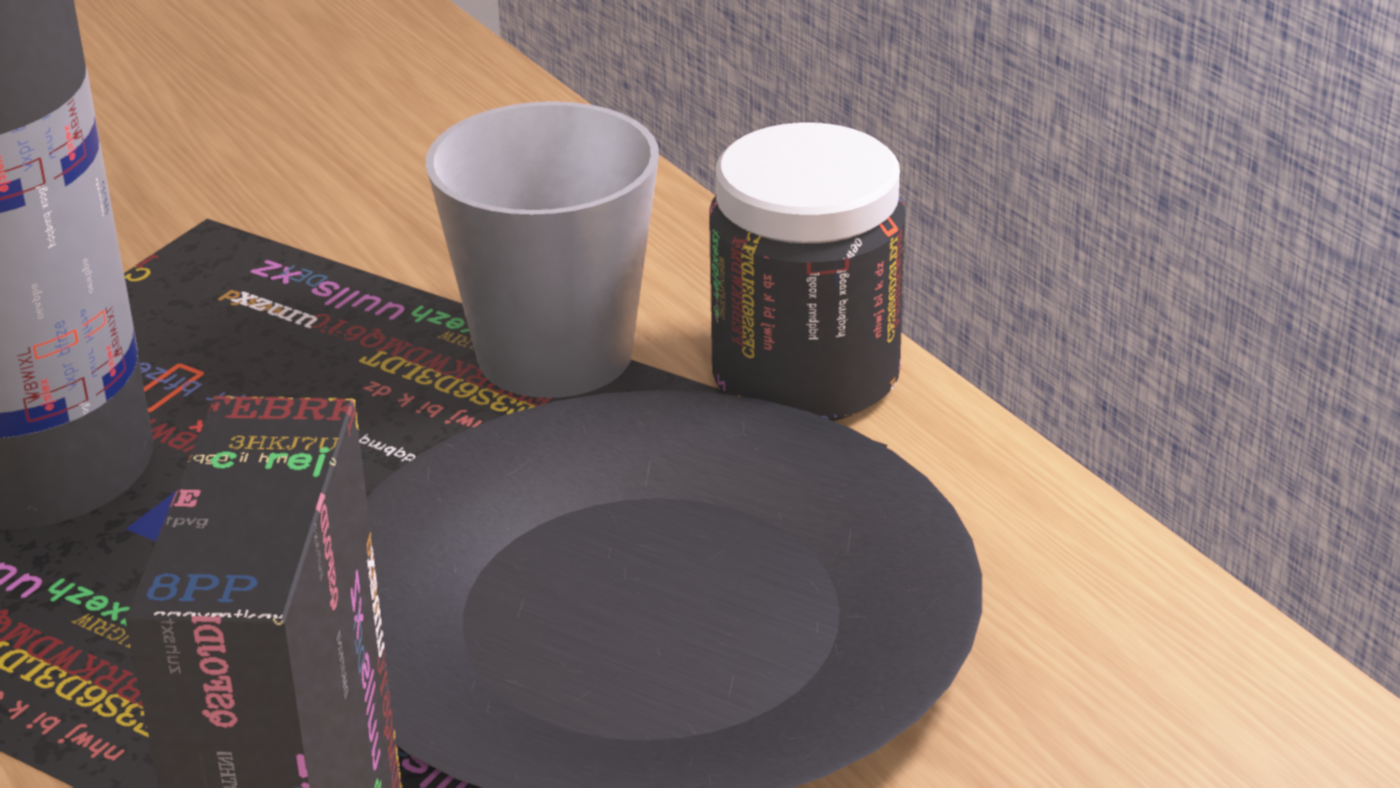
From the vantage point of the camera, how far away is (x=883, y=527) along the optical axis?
82.8cm

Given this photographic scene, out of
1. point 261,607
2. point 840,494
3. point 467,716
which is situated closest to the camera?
point 261,607

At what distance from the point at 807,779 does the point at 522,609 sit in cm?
13.6

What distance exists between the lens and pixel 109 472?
0.864 meters

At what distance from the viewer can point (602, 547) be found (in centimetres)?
83.5

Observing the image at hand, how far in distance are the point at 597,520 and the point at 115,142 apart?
376 mm

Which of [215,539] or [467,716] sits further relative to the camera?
[467,716]

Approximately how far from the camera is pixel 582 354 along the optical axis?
908 mm

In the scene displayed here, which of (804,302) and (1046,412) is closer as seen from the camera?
(804,302)

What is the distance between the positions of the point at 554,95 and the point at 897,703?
18.38 inches

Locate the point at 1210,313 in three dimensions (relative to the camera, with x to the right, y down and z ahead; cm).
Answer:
(26.2, -4.1, 122.7)

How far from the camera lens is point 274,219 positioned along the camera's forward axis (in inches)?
40.81

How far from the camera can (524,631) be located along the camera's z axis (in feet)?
2.620

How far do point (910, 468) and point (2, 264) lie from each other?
318 mm

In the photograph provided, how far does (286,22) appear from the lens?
3.933ft

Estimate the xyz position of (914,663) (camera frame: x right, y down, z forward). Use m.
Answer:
(0.069, 0.086, 0.765)

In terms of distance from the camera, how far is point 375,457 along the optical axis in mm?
889

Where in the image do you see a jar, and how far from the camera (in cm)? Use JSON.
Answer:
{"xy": [807, 269], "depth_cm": 85.6}
